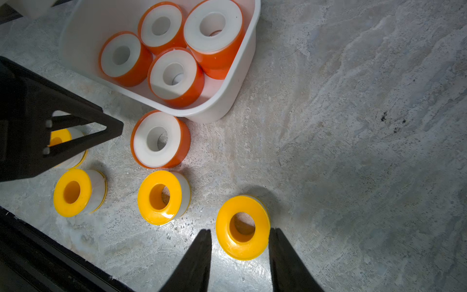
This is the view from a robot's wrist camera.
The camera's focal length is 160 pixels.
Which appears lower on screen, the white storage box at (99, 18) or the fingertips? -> In the 2D image, the fingertips appear lower than the white storage box at (99, 18).
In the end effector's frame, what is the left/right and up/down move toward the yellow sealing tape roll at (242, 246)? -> Pointing the fingers straight at the yellow sealing tape roll at (242, 246) calls for a shift of 0.01 m to the right and 0.07 m down.
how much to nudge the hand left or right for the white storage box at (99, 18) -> The left/right gap between the gripper fingers and the white storage box measures 0.20 m to the left.
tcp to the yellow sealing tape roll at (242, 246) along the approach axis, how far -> Measured along the approach axis, the fingertips are short of the yellow sealing tape roll at (242, 246) by 0.04 m.
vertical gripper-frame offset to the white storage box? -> In the end effector frame, the vertical misalignment between the approach axis and the white storage box is 0.13 m up.
